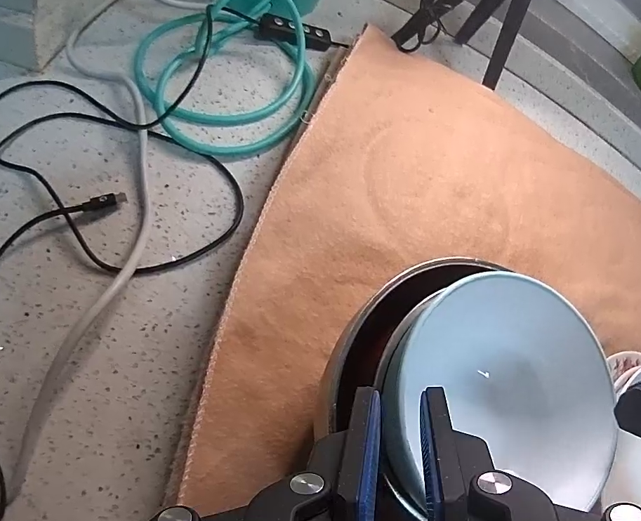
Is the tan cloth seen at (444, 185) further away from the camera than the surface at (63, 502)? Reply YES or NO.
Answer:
YES
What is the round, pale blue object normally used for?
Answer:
Holding or serving food
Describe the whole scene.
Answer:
A black gripper is positioned over a pale blue bowl nested in metal cookware on a brown mat. The mat lies on a speckled grey surface, where black, white and teal cables are spread out. Part of a patterned dish shows at the right edge.
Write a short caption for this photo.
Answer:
Gripper reaching for a stacked blue bowl
